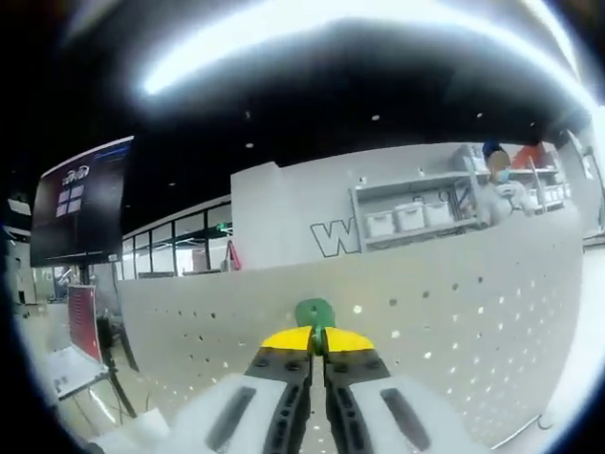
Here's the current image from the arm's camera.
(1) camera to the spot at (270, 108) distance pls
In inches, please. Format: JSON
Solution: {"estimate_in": 76.5}
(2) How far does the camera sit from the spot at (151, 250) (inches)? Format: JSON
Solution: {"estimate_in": 164.7}
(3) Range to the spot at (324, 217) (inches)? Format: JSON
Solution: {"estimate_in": 106.4}
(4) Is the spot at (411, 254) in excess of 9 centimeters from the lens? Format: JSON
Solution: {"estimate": true}
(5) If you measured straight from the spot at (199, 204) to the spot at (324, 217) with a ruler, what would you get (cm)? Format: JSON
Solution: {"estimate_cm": 271.9}
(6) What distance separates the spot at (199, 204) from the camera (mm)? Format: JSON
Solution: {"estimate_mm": 3820}
